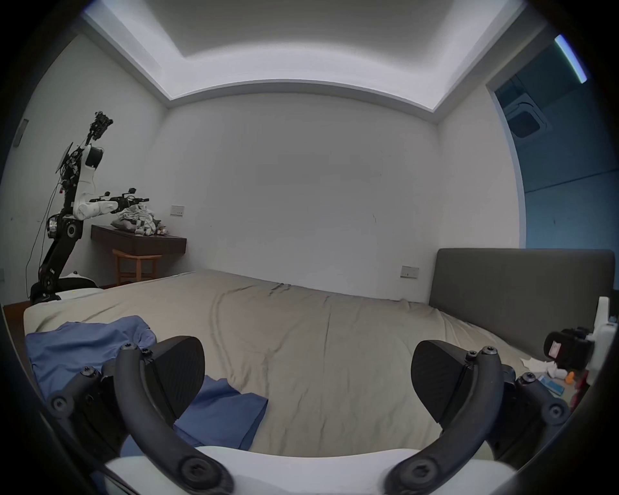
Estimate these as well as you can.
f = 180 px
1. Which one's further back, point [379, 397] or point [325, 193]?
Point [325, 193]
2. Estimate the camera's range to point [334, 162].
Roughly 144 centimetres
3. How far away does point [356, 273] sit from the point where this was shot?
Roughly 144 centimetres
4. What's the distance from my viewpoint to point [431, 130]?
Roughly 143 centimetres
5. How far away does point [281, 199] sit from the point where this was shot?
Roughly 144 centimetres
